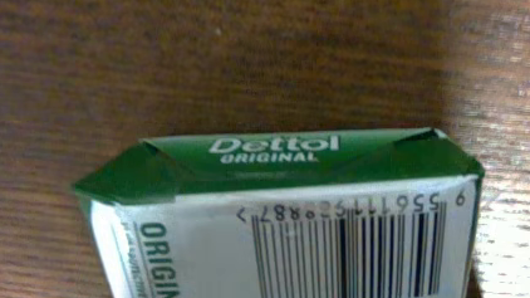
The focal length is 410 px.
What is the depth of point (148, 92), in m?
0.07
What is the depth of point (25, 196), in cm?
8.3
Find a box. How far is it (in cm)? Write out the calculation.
Location: (284, 240)
Opposite edges: (104, 270), (467, 270)
Apparent size = 467 - 104 = 363 px
Actual size ≈ 5.6 cm
Distance = focal length · actual size / apparent size = 410 · 5.6 / 363 = 6.3 cm
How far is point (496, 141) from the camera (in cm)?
7.7
